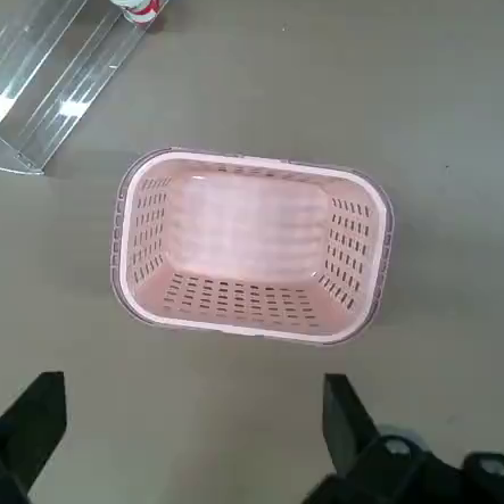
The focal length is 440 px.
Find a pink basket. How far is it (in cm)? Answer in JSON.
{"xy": [239, 245], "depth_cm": 65.2}
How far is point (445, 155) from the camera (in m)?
0.632
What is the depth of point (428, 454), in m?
0.098
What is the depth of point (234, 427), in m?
0.704
